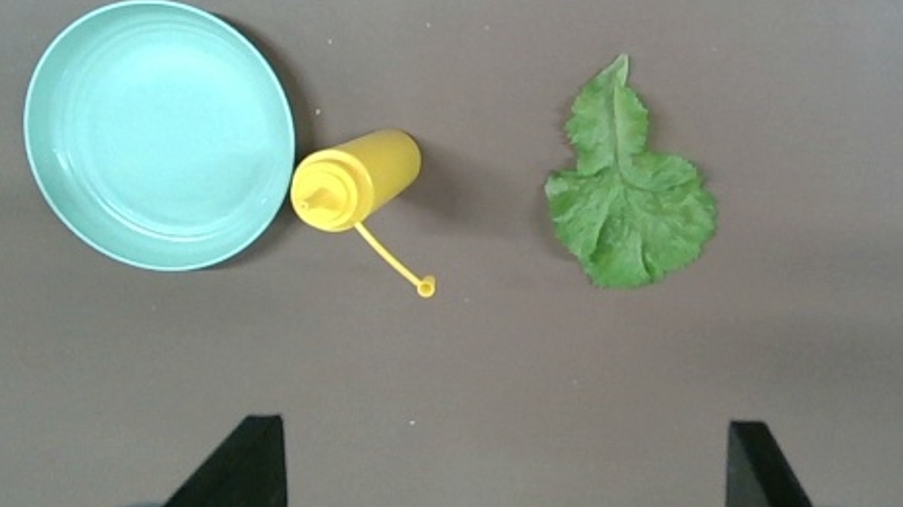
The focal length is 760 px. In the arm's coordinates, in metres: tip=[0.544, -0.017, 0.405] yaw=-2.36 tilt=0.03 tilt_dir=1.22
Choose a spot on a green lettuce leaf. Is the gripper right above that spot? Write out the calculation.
Green lettuce leaf: at (632, 213)
Spot straight below the gripper: (557, 174)
Offset right in the image ~ 0.056 m
Offset up in the image ~ -0.029 m
Image right, in the arm's axes = (cos(yaw), sin(yaw)) = (cos(-2.36), sin(-2.36)) = (-0.710, -0.704)
Image up, in the arm's axes = (-sin(yaw), cos(yaw)) = (0.704, -0.710)
Move = offset right * image right + offset up * image up = 0.056 * (-0.710, -0.704) + (-0.029) * (0.704, -0.710) = (-0.060, -0.019) m
Target = tip + move = (0.544, -0.017) + (-0.060, -0.019) = (0.484, -0.036) m
Distance to move = sqrt((-0.060)**2 + (-0.019)**2) = 0.063 m
Lined up (within 0.02 m)? 0.063 >= 0.02, so no
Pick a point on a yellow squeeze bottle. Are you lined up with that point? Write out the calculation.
Yellow squeeze bottle: at (344, 180)
Spot straight below the gripper: (557, 174)
Offset right in the image ~ -0.115 m
Offset up in the image ~ 0.018 m
Image right, in the arm's axes = (cos(yaw), sin(yaw)) = (cos(-2.36), sin(-2.36)) = (-0.710, -0.704)
Image up, in the arm's axes = (-sin(yaw), cos(yaw)) = (0.704, -0.710)
Move = offset right * image right + offset up * image up = -0.115 * (-0.710, -0.704) + 0.018 * (0.704, -0.710) = (0.094, 0.068) m
Target = tip + move = (0.544, -0.017) + (0.094, 0.068) = (0.638, 0.051) m
Distance to move = sqrt(0.094**2 + 0.068**2) = 0.116 m
Lined up (within 0.02 m)? 0.116 >= 0.02, so no
